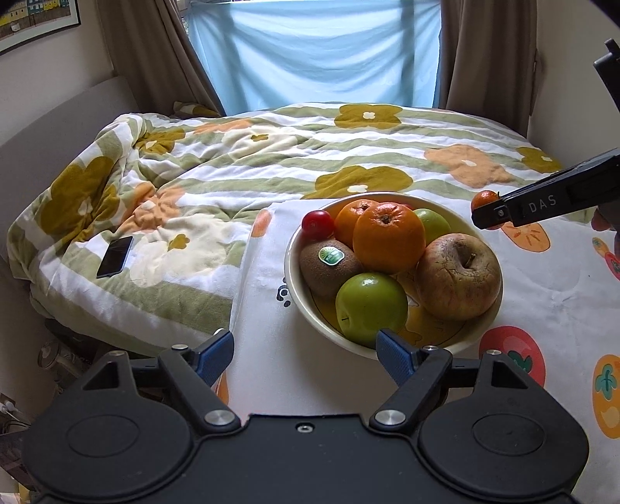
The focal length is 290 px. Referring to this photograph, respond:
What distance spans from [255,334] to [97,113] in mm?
1376

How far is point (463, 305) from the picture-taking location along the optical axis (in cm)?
18.6

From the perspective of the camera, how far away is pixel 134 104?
1.171 m

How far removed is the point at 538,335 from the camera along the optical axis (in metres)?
0.207

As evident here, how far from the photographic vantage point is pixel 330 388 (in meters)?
0.207

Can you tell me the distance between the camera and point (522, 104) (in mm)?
990

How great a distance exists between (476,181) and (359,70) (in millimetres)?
971

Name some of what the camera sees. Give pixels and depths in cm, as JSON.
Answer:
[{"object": "cream bowl", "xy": [295, 286], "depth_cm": 23.3}, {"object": "tablecloth", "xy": [543, 294], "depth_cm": 23.6}, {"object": "stickered kiwi", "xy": [328, 268], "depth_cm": 23.4}, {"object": "brownish apple", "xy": [460, 278], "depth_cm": 18.6}, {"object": "dark phone", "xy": [116, 256], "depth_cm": 61.8}, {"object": "flowered quilt", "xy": [348, 155], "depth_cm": 83.1}]

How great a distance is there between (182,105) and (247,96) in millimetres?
375

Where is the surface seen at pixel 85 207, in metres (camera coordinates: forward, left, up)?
(0.652, 0.643, 0.178)

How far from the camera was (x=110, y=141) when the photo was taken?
0.668 meters

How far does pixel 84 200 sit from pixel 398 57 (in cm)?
153.3

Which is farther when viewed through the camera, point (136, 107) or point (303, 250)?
point (136, 107)

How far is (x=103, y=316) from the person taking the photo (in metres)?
0.525

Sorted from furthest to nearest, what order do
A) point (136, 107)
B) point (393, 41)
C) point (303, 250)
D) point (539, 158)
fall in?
point (136, 107), point (393, 41), point (539, 158), point (303, 250)

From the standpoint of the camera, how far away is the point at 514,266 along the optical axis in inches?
10.44

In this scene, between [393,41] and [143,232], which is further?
[393,41]

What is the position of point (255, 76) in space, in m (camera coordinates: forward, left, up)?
(1.296, 0.266, 1.036)
